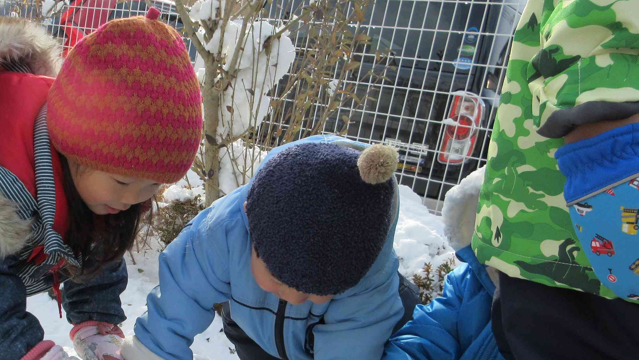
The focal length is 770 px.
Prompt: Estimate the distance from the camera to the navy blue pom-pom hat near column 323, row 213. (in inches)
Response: 35.8 inches.

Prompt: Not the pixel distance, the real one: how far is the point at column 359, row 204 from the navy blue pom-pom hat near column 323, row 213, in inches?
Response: 1.8 inches.

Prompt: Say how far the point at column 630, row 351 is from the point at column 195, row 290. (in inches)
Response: 22.1 inches.

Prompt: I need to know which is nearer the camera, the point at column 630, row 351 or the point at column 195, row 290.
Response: The point at column 630, row 351.

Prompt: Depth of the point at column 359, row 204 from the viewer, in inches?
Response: 36.0 inches.

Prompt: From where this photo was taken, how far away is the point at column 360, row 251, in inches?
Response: 36.6 inches.

